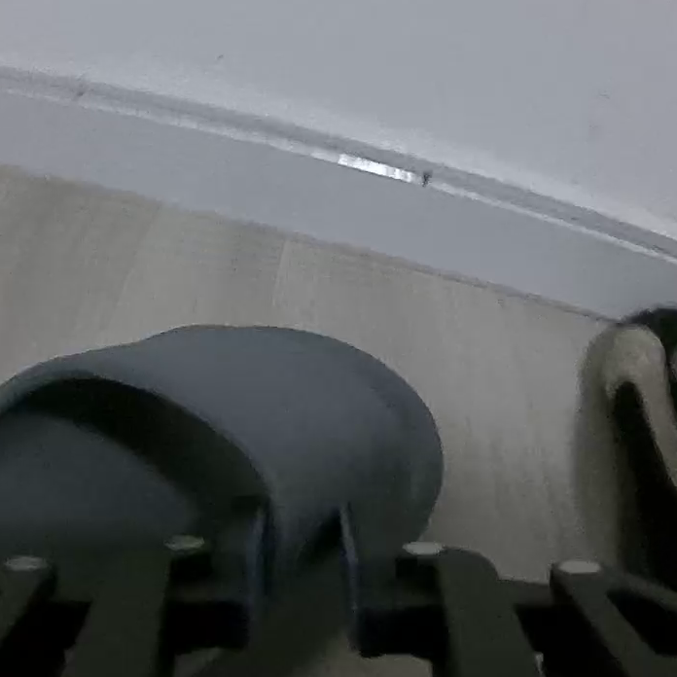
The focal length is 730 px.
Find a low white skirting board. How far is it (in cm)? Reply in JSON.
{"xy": [197, 160], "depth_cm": 38.8}
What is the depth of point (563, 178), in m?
0.40
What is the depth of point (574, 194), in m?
0.41
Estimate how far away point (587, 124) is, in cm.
38.2
